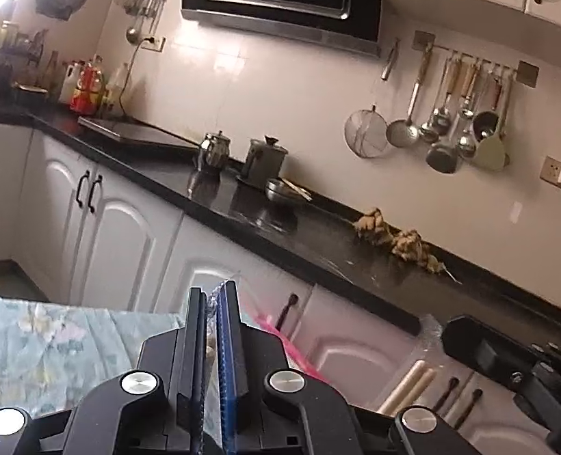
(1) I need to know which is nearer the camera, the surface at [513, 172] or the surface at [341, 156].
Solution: The surface at [513, 172].
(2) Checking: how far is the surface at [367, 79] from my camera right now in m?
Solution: About 1.35m.
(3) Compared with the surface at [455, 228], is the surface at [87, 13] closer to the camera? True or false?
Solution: False.
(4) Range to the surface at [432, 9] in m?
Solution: About 1.11m.
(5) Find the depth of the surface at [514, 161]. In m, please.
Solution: About 1.15m.
